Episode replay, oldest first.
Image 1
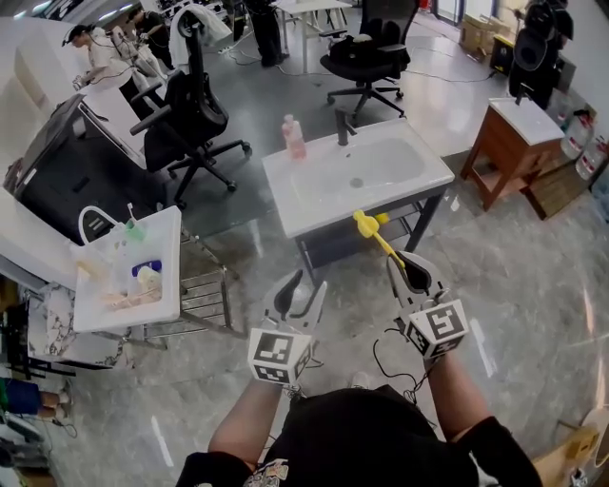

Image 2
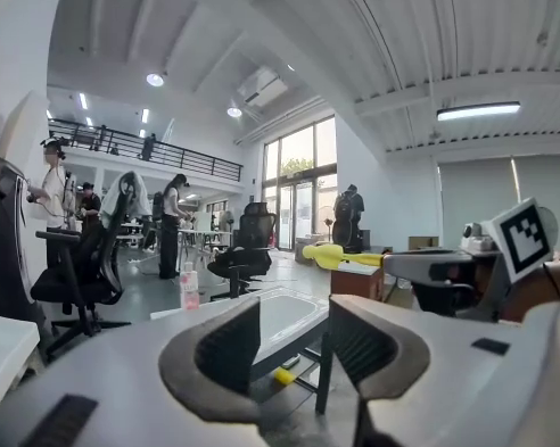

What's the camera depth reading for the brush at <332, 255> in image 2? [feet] 0.7
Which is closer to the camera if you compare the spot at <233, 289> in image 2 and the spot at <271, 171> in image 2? spot at <233, 289> in image 2
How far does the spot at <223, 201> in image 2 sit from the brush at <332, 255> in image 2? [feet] 26.4
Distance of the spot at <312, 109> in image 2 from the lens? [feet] 14.7
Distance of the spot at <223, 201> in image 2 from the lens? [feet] 25.3
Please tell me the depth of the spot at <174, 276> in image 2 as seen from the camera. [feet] 8.4
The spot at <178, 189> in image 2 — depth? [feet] 7.8
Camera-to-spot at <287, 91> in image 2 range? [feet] 15.5
